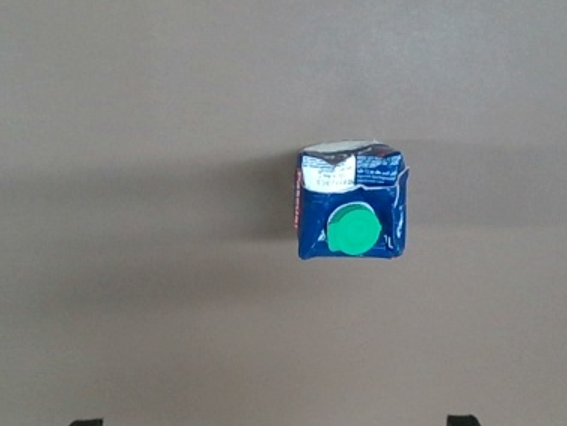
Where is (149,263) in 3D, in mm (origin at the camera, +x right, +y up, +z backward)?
(-132, -50, -582)

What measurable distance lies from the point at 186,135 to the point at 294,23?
145mm

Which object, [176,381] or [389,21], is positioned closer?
[389,21]

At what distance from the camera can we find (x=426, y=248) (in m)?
0.567

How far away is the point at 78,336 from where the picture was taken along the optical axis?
0.599 metres

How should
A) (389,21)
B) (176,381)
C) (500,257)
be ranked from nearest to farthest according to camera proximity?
1. (389,21)
2. (500,257)
3. (176,381)

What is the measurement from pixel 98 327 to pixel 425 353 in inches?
13.14

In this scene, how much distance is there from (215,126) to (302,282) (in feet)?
0.571

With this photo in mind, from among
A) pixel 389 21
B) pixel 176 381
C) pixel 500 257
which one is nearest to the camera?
pixel 389 21

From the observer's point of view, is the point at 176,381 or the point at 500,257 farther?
the point at 176,381

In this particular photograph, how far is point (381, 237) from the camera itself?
37.4 centimetres

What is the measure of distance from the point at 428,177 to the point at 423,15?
150 mm

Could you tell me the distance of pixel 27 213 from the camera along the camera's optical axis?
57.7 centimetres

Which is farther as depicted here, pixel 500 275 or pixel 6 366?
pixel 6 366

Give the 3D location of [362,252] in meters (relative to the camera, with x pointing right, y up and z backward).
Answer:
(0.050, -0.025, -0.363)

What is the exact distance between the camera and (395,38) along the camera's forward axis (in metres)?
0.531

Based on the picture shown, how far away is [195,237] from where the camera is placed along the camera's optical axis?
575 millimetres

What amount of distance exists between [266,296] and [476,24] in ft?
1.073

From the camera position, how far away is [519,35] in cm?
52.4

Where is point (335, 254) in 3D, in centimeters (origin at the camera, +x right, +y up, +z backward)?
(3.3, -2.6, -37.2)

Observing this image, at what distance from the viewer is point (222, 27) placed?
0.537 meters

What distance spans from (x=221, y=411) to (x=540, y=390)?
0.335 meters

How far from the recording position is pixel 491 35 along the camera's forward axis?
526mm
